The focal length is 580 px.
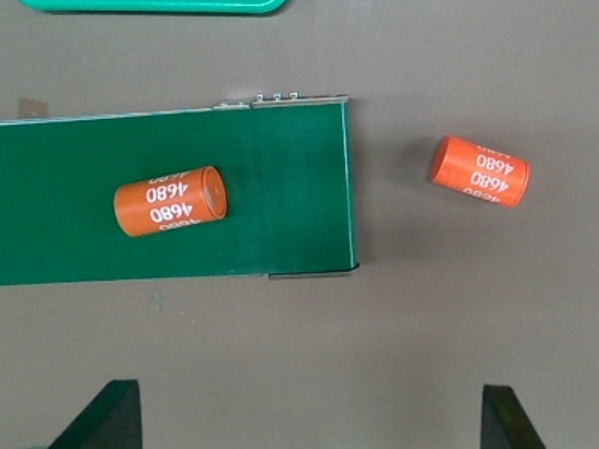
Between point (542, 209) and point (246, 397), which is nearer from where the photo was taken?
point (542, 209)

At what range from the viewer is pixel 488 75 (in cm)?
52.2

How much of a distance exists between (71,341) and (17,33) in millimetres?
323

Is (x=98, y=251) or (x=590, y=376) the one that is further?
(x=590, y=376)

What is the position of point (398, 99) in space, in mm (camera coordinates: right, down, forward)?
(94, -118, 539)

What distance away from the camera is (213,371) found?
65.5cm

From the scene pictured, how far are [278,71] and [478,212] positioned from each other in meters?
0.239

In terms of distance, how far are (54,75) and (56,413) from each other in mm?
379

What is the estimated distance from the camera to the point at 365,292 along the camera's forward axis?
0.605 meters

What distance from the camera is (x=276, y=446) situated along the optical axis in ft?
2.227

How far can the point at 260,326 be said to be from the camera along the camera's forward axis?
0.631 meters

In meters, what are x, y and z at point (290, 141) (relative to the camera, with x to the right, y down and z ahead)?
(-0.007, -0.071, 0.496)

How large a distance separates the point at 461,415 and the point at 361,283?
0.635 feet

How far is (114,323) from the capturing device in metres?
0.648

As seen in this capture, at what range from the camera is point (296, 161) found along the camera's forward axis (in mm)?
501

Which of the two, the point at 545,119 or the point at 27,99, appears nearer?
the point at 545,119

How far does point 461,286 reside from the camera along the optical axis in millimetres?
592

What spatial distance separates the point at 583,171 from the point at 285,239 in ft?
0.968

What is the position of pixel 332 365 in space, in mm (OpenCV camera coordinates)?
(37, 152, 637)

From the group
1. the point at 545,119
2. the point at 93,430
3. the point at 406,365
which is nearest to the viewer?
the point at 93,430

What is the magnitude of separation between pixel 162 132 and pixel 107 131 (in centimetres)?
4.8

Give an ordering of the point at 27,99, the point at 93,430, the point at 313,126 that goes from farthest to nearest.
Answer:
the point at 27,99
the point at 313,126
the point at 93,430

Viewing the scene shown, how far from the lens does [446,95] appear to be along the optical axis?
53.2 centimetres
